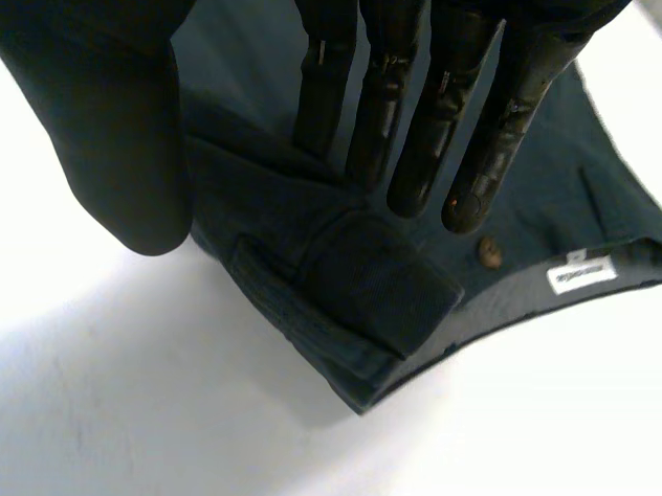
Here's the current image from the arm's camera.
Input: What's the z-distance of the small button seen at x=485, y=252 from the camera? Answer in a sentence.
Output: The small button seen at x=485, y=252 lies at roughly 10 in from the camera.
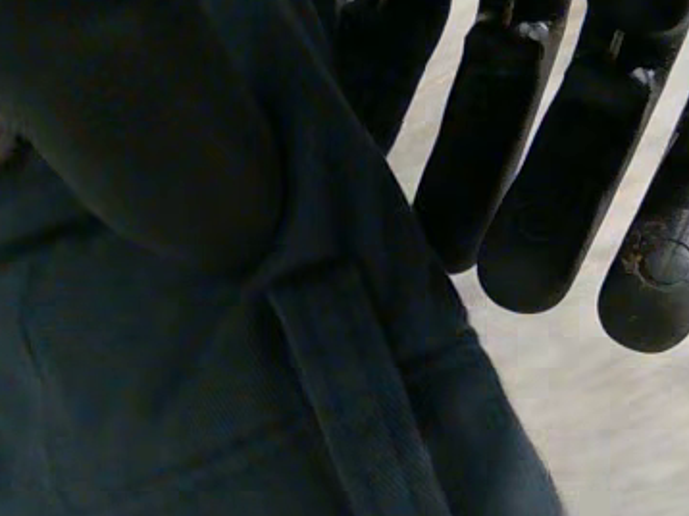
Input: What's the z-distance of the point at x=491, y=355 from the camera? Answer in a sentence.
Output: The point at x=491, y=355 lies at roughly 21 in from the camera.
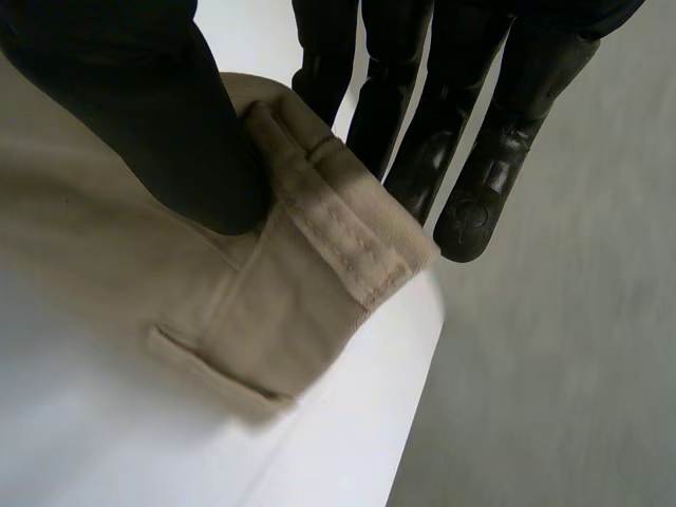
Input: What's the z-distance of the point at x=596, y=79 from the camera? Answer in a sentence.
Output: The point at x=596, y=79 lies at roughly 21 in from the camera.
